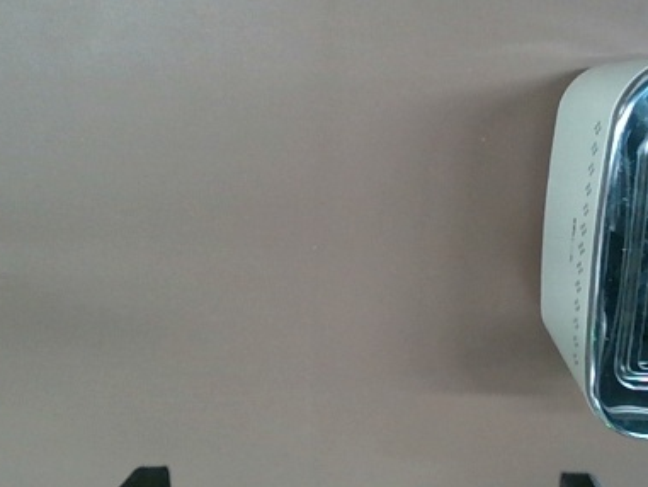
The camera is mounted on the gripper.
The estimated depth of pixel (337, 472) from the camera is 25.1 inches.
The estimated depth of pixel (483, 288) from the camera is 22.8 inches.
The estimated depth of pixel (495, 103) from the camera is 21.3 inches.
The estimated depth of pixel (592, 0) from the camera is 20.2 inches.
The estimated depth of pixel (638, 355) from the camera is 15.6 inches.
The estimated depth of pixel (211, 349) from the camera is 24.5 inches.
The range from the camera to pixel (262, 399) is 24.8 inches.
